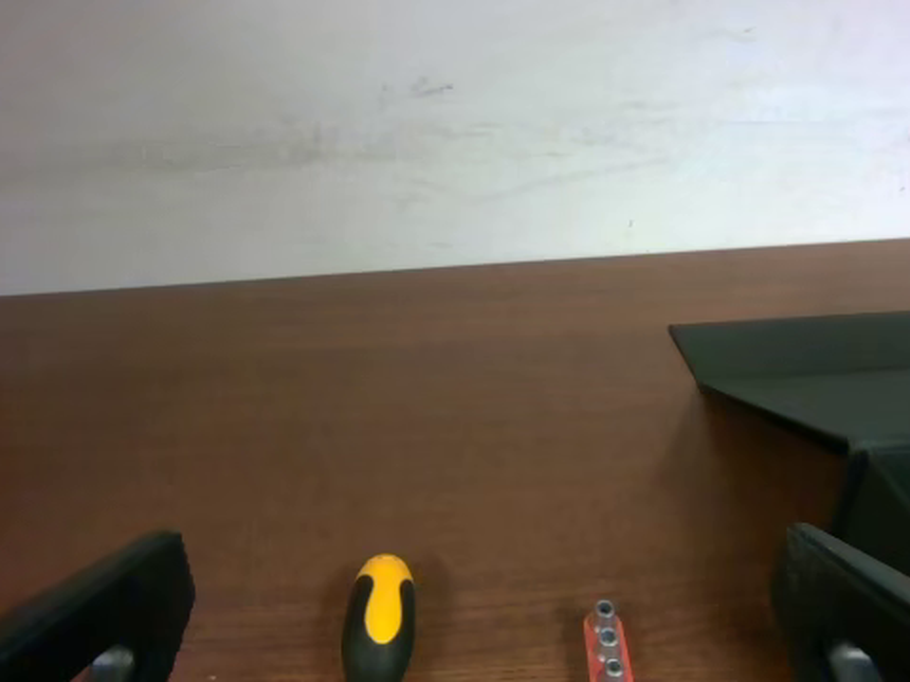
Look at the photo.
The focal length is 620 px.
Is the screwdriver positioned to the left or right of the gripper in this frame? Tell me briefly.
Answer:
Left for the screwdriver.
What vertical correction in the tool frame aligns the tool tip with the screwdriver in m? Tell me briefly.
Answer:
Around 0.136 m down, I think.
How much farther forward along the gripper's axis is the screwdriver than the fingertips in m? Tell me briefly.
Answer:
0.100 m more.
